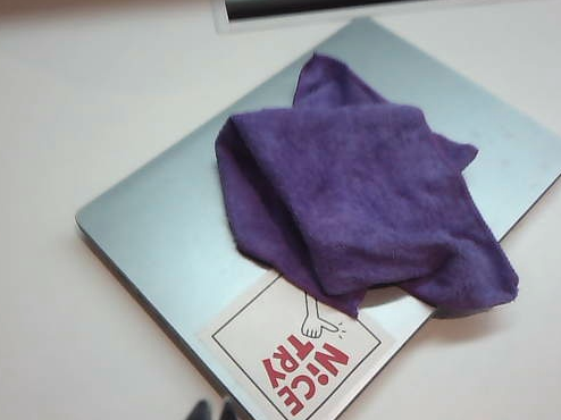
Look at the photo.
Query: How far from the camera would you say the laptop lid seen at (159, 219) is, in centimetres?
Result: The distance between the lens and the laptop lid seen at (159, 219) is 36.8 centimetres.
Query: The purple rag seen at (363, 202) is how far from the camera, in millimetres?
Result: The estimated depth of the purple rag seen at (363, 202) from the camera is 356 millimetres.
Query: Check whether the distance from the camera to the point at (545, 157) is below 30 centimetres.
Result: No.
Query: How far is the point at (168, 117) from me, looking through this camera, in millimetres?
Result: In camera coordinates, the point at (168, 117) has a depth of 449 millimetres.
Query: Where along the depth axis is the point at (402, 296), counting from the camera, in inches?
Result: The point at (402, 296) has a depth from the camera of 13.5 inches.
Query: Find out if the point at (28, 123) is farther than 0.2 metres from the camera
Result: Yes.
